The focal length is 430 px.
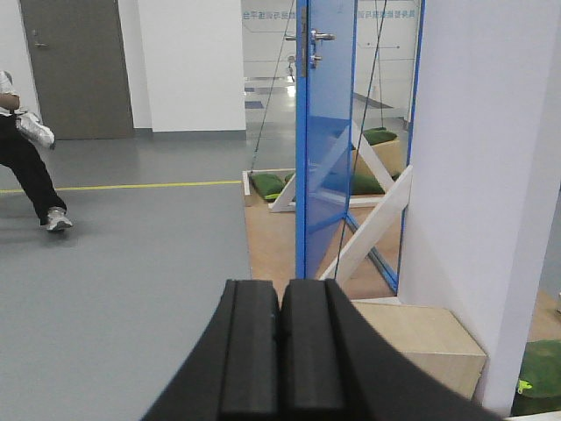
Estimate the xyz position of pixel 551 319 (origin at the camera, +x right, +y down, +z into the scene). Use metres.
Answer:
(1.152, 0.521, 1.858)

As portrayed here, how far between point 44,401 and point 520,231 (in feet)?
4.67

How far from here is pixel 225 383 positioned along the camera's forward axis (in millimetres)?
77

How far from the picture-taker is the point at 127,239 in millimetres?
2422

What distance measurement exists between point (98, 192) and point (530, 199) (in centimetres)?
290.6

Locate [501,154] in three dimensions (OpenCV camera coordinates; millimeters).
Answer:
(520, -99, 1026)

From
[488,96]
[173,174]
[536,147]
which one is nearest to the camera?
[536,147]

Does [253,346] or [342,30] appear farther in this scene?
[342,30]

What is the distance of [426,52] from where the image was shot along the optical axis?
140.7 centimetres

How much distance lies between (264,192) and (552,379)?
1.99 m

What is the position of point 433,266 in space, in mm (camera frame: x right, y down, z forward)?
(498, 225, 1414)

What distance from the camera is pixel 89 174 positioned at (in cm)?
359.1

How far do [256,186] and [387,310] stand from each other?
1955mm

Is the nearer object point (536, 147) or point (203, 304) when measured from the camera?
point (536, 147)

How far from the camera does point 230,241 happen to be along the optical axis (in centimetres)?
238.5

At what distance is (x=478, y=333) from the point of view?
1.16m

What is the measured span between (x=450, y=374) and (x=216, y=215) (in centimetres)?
185.7

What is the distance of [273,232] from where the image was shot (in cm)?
244.9

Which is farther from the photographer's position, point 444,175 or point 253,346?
point 444,175

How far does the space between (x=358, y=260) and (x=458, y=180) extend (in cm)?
54.1

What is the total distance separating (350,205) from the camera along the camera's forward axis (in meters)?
2.79

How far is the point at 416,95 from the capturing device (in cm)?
147.4

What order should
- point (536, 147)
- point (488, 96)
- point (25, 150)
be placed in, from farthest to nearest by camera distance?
point (25, 150) > point (488, 96) > point (536, 147)
